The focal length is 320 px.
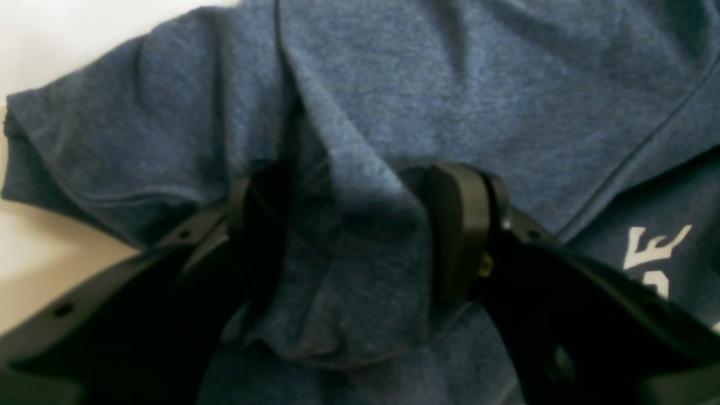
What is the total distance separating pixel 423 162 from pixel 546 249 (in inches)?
1.72

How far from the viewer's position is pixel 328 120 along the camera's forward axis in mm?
90

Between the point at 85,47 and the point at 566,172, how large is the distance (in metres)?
0.165

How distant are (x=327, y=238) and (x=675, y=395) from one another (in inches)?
3.02

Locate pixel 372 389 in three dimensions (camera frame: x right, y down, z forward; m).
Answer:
(0.004, 0.056, 0.096)

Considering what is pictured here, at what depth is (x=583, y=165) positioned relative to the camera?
10.5cm

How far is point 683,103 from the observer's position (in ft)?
0.348

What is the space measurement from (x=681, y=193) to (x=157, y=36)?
0.183 metres

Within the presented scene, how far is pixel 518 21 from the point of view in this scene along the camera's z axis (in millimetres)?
102

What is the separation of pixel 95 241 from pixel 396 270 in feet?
0.335

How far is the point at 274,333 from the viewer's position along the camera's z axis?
9.2 centimetres

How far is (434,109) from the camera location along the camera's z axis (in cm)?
9.9

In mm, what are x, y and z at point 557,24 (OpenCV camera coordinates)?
(64, -57, 102)

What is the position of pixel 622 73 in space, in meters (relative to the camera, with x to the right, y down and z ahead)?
(0.090, -0.044, 0.108)

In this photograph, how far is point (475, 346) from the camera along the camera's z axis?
0.099m

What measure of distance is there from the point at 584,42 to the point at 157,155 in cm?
13.7

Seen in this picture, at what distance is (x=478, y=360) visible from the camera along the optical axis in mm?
99

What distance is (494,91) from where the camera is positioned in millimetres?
102
